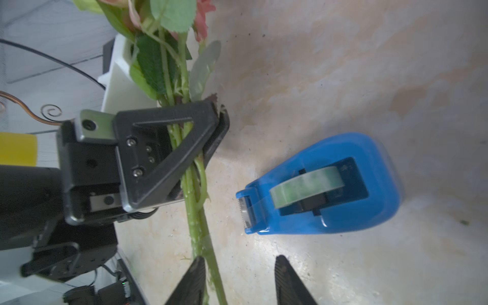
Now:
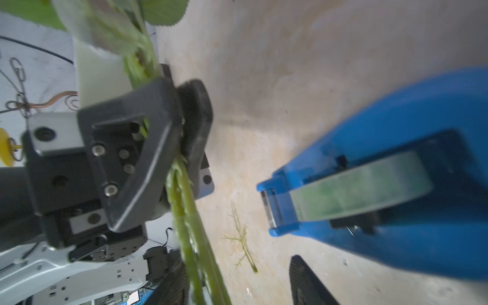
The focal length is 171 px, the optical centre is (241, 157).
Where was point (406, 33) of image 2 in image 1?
[317, 120]
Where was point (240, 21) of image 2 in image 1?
[216, 77]
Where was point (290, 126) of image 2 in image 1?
[252, 160]
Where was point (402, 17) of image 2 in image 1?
[315, 111]
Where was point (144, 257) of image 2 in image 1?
[65, 300]
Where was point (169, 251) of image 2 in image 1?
[97, 291]
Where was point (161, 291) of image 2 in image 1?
on the gripper
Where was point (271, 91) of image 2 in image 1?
[238, 133]
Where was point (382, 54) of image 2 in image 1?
[306, 127]
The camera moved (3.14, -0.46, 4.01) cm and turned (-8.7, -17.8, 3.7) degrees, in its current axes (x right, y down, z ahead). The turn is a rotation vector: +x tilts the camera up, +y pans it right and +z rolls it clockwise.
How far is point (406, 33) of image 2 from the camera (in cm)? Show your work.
In image 1: (317, 120)
Lens distortion: small, but non-square pixels can throw off triangulation
Depth ≈ 8.1 cm
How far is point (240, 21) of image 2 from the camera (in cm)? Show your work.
In image 1: (216, 77)
Lens distortion: small, but non-square pixels can throw off triangulation
Depth ≈ 18.7 cm
